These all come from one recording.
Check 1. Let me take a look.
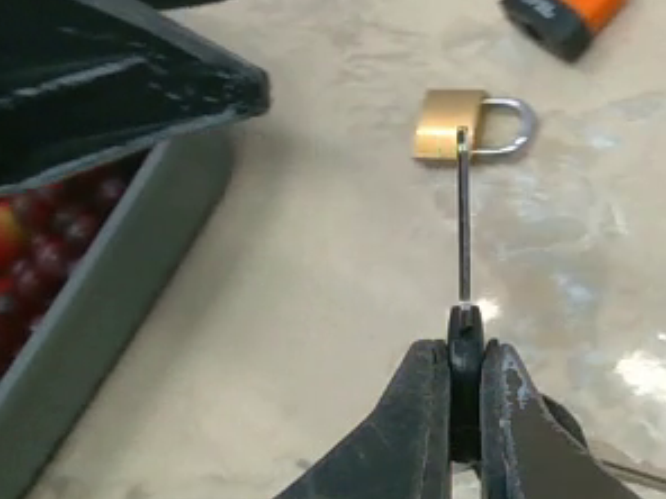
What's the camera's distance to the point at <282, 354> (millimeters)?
Around 434 millimeters.
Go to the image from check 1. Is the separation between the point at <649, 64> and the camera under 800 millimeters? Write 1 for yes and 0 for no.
1
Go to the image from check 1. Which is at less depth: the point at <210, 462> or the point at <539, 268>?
I'd say the point at <539, 268>.
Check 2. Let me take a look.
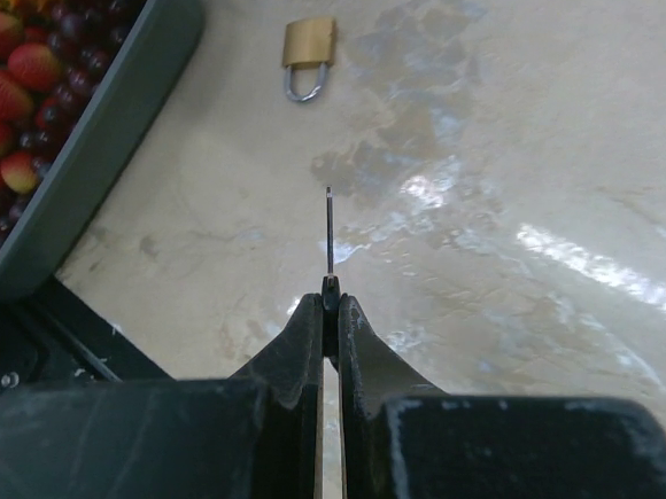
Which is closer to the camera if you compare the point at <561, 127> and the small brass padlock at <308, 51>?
The point at <561, 127> is the nearer one.
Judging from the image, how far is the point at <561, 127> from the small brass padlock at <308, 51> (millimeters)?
The distance is about 167 millimeters.
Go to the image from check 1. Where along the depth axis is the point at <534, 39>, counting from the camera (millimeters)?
That's 407 millimeters.
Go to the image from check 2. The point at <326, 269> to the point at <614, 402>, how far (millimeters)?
That's roughly 259 millimeters.
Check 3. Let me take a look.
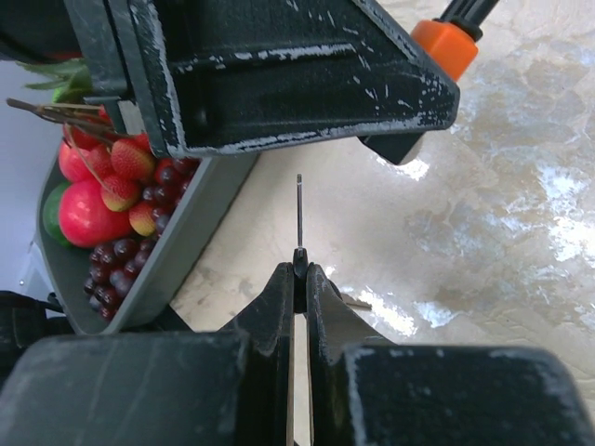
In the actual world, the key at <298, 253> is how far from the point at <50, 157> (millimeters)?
Around 572 millimeters.
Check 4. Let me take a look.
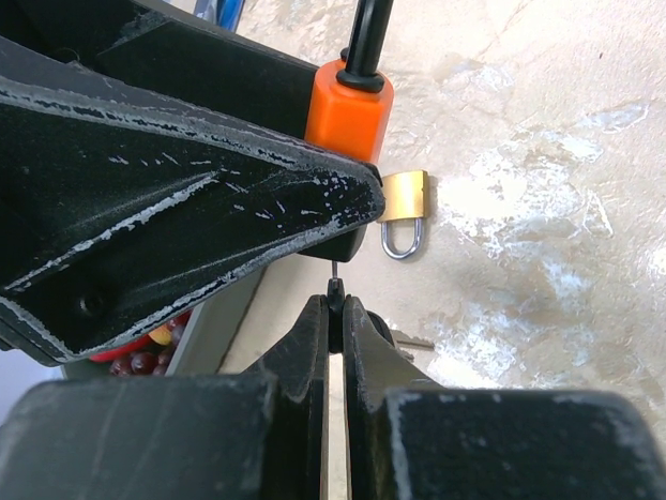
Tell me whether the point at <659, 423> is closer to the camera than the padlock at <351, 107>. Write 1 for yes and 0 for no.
0
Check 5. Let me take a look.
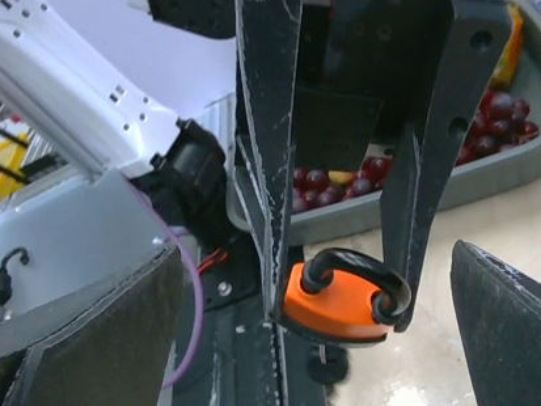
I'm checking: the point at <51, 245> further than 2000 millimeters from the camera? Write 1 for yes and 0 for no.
0
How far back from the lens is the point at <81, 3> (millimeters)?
Close to 706 millimeters.
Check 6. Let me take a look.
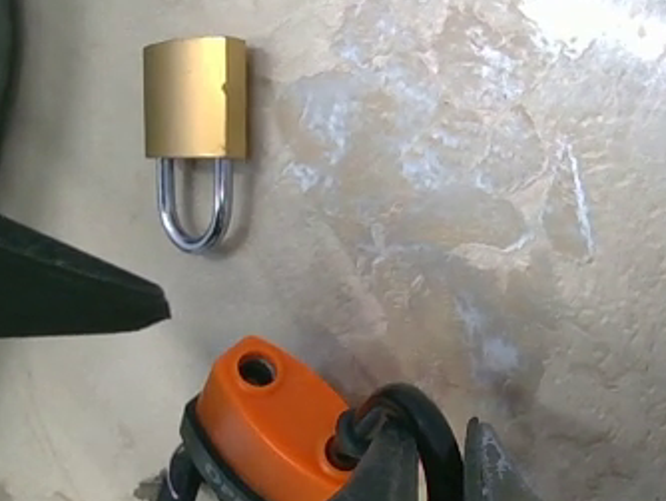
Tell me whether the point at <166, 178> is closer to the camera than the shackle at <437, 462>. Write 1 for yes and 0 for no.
0
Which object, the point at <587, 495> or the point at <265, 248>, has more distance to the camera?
The farther one is the point at <265, 248>.
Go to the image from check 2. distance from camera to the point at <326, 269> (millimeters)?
It's roughly 291 millimeters from the lens.
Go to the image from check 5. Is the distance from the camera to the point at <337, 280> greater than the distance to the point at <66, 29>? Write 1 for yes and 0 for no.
0
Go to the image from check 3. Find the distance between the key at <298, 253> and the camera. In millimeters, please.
Somewhere near 141 millimeters.
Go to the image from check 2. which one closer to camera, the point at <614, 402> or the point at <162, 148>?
I'd say the point at <614, 402>.
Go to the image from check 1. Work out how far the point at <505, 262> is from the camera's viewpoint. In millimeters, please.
Estimated at 383 millimeters.
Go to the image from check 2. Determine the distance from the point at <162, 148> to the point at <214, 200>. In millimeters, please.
Looks like 72 millimeters.
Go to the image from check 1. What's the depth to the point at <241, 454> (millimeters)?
It's 427 millimeters away.
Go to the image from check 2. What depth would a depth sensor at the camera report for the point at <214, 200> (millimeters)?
Roughly 334 millimeters from the viewpoint.
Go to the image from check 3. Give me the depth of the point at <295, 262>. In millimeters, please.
138 millimeters from the camera.
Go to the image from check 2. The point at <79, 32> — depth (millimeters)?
314 millimeters from the camera.
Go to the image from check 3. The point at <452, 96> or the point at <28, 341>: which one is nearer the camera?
The point at <452, 96> is the nearer one.
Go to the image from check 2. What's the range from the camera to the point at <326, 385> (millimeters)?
About 281 millimeters from the camera.
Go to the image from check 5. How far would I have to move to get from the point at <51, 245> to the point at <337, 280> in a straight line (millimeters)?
Looks like 708 millimeters.
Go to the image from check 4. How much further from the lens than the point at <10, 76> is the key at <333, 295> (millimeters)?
The gap is 68 millimeters.
